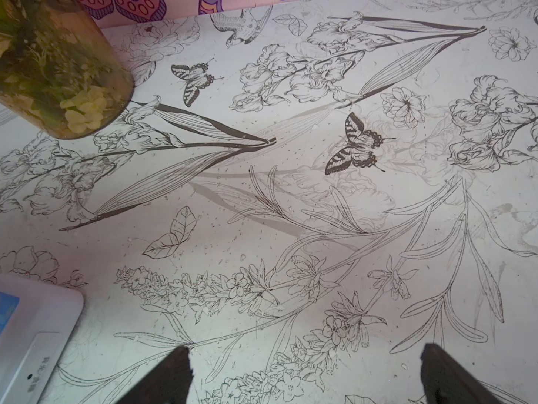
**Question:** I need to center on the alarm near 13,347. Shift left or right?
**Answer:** left

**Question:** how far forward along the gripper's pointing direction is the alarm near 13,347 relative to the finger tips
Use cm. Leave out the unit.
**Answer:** 7.5

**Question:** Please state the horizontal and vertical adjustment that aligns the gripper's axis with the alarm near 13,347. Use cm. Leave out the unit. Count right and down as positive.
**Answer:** (-24.1, 9.3)

